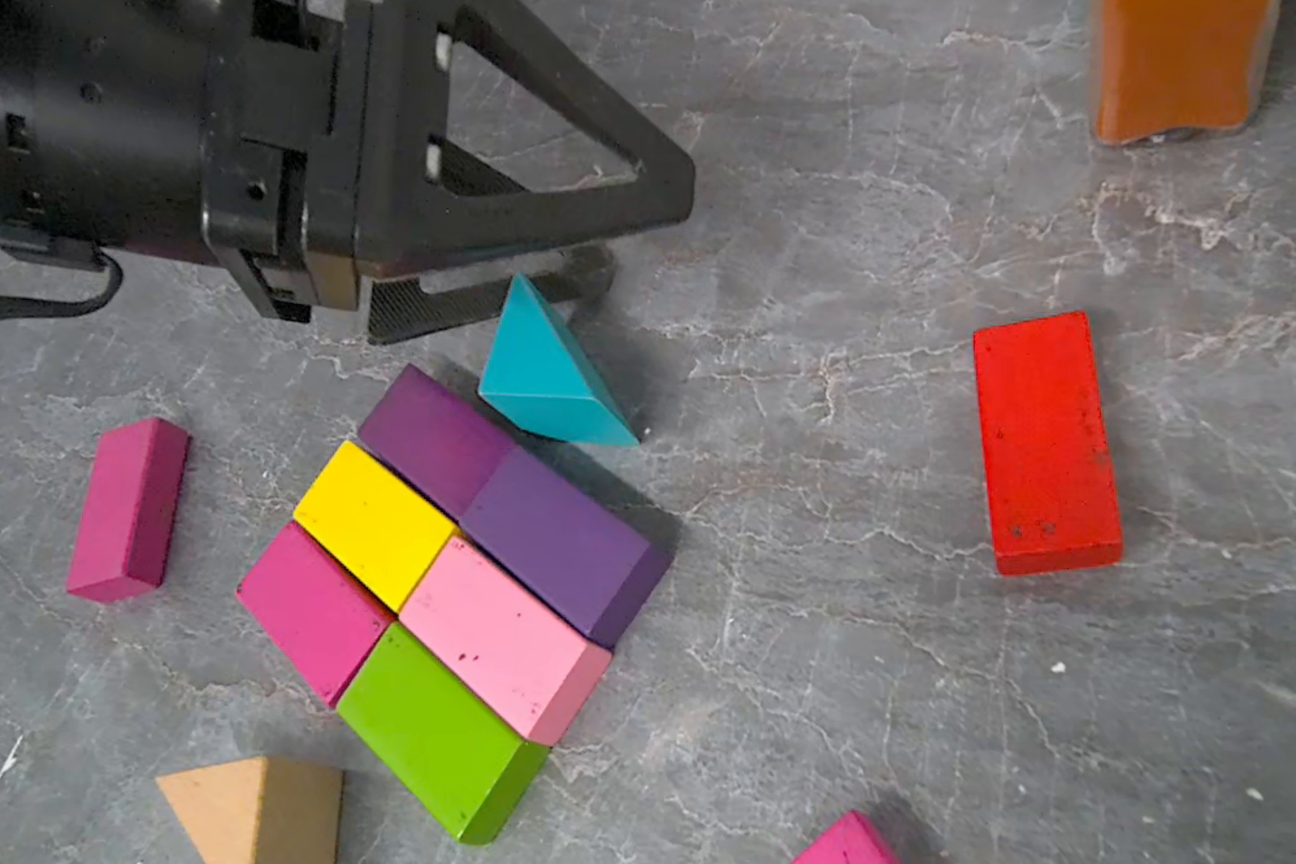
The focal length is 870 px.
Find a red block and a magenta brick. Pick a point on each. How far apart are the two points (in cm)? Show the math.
Red block: at (1044, 437), depth: about 21.7 cm
Magenta brick: at (134, 486), depth: about 31.6 cm
Offset across the image: about 29.9 cm
Depth offset = 31.6 - 21.7 = 9.9 cm
Straight-line distance = sqrt(offset across the image^2 + depth offset^2) = sqrt(29.9^2 + 9.9^2) = 31.5 cm
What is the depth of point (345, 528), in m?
0.278
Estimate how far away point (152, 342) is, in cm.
36.8
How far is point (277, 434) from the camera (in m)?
0.324
